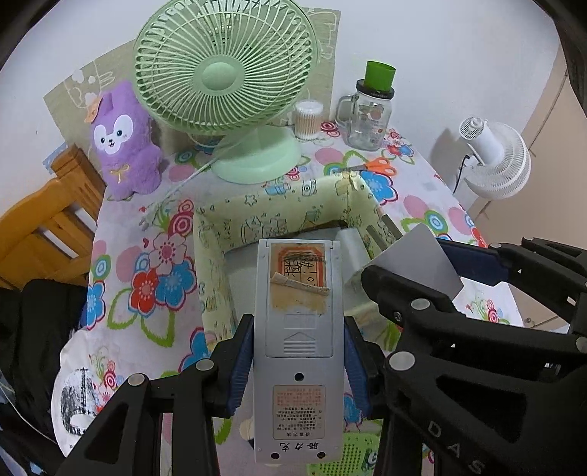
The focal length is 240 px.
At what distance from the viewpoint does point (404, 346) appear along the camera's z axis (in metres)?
0.064

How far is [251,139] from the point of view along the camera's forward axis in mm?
391

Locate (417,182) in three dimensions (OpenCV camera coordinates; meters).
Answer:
(0.242, -0.113, 0.409)

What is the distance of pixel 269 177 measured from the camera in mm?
398

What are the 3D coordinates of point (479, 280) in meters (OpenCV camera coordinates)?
(0.098, 0.020, 0.094)

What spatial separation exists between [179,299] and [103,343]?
0.155 metres

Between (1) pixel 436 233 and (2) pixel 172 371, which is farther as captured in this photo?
(1) pixel 436 233

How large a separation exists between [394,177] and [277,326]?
40.1 cm

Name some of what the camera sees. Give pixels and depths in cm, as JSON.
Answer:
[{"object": "yellow box", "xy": [213, 260], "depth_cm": 23.6}, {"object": "gray block", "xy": [420, 256], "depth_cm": 10.8}, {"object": "long gray remote", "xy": [298, 337], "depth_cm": 10.2}]

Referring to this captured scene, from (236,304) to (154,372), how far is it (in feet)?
0.504

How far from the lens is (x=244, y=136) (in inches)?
14.90

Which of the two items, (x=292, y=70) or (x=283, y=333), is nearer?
(x=283, y=333)

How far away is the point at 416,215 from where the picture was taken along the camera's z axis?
0.363m

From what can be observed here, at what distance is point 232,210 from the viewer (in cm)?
25.0

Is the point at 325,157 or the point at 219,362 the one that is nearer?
the point at 219,362

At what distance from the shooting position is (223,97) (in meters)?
0.222

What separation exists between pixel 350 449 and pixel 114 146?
56.2cm

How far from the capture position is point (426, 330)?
63 mm
